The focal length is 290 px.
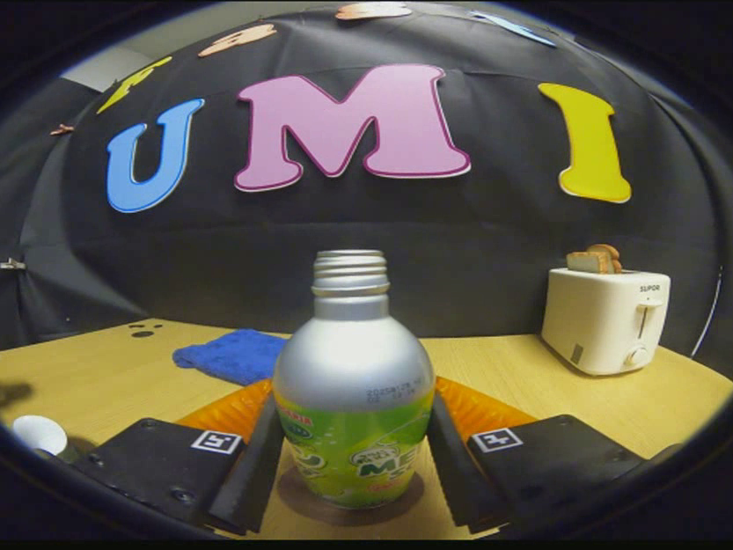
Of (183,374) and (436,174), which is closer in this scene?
(183,374)

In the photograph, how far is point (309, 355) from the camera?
0.319 feet

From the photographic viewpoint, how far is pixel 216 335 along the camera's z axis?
1.580 ft

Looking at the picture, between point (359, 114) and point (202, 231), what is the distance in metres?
0.389

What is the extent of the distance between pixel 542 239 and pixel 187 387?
60.7cm

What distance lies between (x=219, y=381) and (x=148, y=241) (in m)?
0.414

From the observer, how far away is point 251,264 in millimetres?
491

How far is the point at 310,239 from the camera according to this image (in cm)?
47.1

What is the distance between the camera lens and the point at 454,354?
0.400 meters

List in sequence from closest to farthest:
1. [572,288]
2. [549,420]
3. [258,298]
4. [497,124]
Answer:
[549,420], [572,288], [497,124], [258,298]

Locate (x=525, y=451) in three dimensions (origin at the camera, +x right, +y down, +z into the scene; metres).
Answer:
(0.052, 0.064, 0.062)

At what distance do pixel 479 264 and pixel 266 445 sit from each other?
444 mm

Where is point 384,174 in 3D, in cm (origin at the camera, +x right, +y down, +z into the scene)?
(3.2, -18.6, 43.2)

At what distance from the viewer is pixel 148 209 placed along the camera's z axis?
1.511 feet

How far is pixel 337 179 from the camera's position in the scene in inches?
17.51

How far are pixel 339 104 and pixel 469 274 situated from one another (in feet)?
1.346

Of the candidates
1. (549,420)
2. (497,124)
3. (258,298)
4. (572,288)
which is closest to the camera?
(549,420)

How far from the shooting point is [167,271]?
0.504 metres

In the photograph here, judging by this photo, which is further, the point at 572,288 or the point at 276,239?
the point at 276,239

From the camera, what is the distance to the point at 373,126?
1.364ft

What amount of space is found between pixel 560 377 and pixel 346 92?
1.997 feet

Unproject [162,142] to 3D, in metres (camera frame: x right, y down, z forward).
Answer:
(-0.446, -0.338, 0.430)

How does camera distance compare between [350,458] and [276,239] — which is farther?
[276,239]
